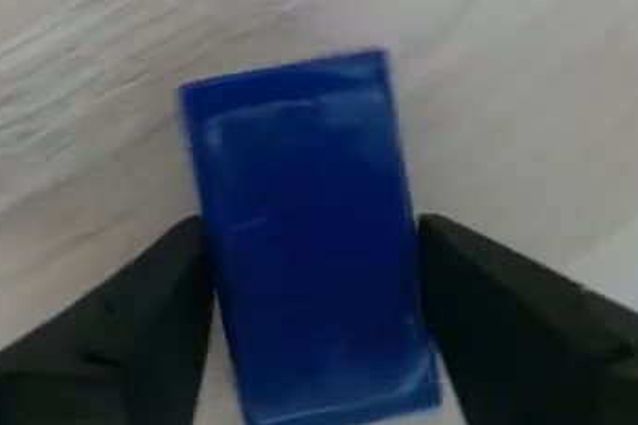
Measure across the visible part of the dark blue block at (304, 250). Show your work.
True span ≈ 3.1 cm
Endpoints: (214, 266), (415, 231)
Span in the image = √((415 - 214)² + (266 - 231)²) = 204 px
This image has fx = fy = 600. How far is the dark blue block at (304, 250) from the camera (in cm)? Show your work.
Depth = focal length · true span / span in the image = 600 · 3.1 / 204 = 9.1 cm
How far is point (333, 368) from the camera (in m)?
0.090
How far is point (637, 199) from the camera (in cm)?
10.2
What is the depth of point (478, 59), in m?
0.097
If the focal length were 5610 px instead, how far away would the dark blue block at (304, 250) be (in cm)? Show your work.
Depth = focal length · true span / span in the image = 5610 · 3.1 / 204 = 85.2 cm
